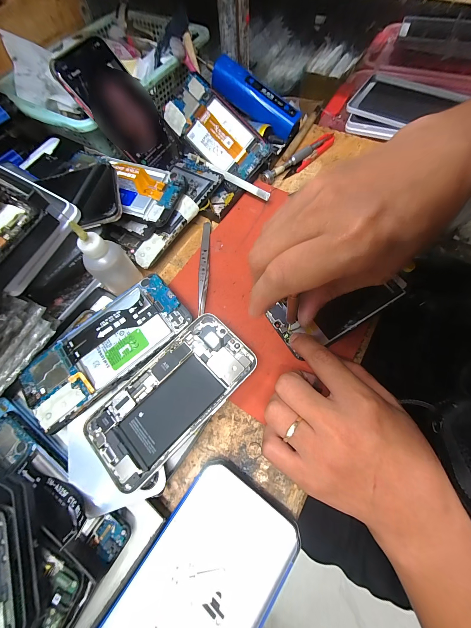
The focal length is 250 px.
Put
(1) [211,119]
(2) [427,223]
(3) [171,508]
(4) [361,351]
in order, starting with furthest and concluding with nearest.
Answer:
(1) [211,119] > (4) [361,351] > (3) [171,508] > (2) [427,223]

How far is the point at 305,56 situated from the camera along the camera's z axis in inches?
22.94

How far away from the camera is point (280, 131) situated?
0.342 m

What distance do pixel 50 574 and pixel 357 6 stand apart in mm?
997

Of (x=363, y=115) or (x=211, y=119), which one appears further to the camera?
(x=363, y=115)

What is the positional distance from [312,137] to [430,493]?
42.8 cm

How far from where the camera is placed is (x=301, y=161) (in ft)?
1.089

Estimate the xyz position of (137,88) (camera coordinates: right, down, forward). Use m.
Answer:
(-0.115, -0.263, 0.287)

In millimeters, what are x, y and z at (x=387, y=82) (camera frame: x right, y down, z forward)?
(253, -387, 411)

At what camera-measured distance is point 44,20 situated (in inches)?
12.90

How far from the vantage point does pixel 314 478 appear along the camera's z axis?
165 millimetres

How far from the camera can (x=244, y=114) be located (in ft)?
1.141

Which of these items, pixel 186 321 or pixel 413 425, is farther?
pixel 186 321

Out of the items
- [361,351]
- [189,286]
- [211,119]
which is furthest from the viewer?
[211,119]

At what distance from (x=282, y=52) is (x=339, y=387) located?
80.8 centimetres

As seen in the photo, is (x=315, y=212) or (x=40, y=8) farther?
(x=40, y=8)

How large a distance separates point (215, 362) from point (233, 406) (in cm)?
4.7

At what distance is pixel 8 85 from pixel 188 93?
0.232 metres

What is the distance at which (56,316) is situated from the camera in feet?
0.823

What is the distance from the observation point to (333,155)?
13.57 inches

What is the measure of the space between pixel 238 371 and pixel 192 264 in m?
0.139

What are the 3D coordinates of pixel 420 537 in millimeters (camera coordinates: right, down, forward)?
(114, 138, 152)

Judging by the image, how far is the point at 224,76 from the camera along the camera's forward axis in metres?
0.324
